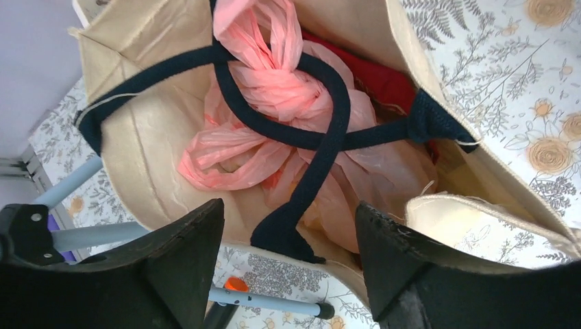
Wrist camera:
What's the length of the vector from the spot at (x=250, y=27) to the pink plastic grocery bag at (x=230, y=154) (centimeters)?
10.3 cm.
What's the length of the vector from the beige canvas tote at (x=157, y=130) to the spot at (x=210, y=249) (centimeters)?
14.8 cm.
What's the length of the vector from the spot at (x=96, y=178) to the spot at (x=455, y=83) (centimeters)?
58.6 cm.
